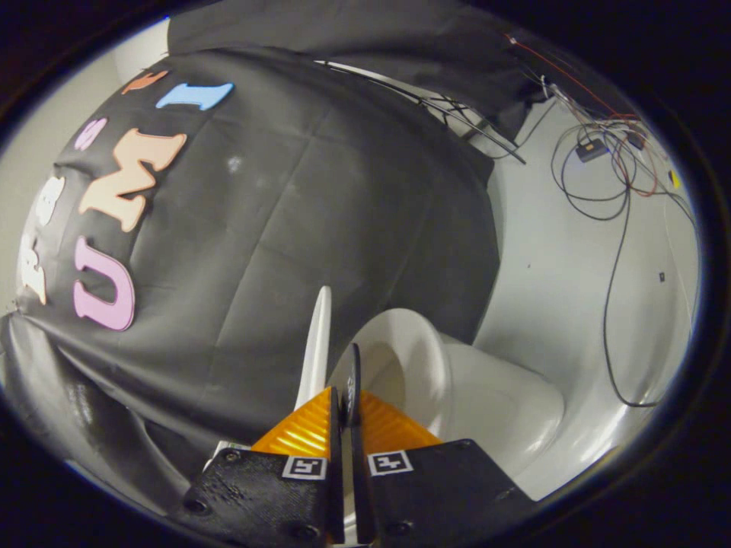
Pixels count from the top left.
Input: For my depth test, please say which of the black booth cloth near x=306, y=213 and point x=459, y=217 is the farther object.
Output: Point x=459, y=217
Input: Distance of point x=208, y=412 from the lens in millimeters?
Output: 466 millimeters
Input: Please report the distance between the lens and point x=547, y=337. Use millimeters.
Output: 400 millimeters
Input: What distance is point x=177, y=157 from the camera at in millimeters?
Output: 444 millimeters
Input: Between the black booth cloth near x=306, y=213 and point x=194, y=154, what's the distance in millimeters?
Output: 388 millimeters
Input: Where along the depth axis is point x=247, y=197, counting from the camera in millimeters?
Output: 484 millimeters
